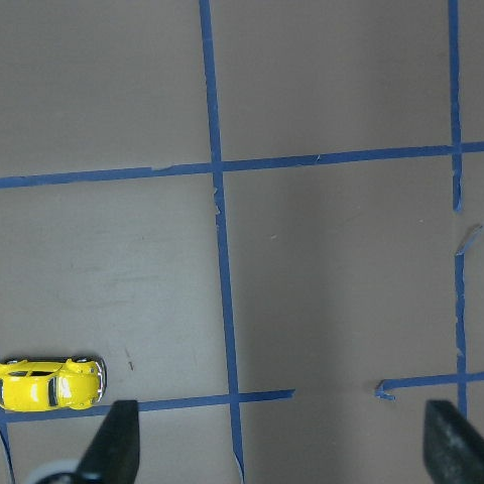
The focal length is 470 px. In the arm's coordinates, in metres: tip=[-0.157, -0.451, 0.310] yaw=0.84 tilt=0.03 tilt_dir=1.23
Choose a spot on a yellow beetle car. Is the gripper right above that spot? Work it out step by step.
Yellow beetle car: at (20, 385)
Where the gripper would land: (244, 271)
Offset right in the picture ≈ -0.216 m
Offset up in the picture ≈ -0.104 m
Picture right, in the arm's axes = (cos(yaw), sin(yaw)) = (cos(0.84), sin(0.84)) = (0.667, 0.745)
Picture up, in the arm's axes = (-sin(yaw), cos(yaw)) = (-0.745, 0.667)
Move = offset right * picture right + offset up * picture up = -0.216 * (0.667, 0.745) + (-0.104) * (-0.745, 0.667) = (-0.067, -0.230) m
Target = tip + move = (-0.157, -0.451) + (-0.067, -0.230) = (-0.224, -0.681) m
Length of the move = sqrt((-0.067)^2 + (-0.230)^2) = 0.240 m
Lined up (within 0.02 m)? 0.240 >= 0.02, so no
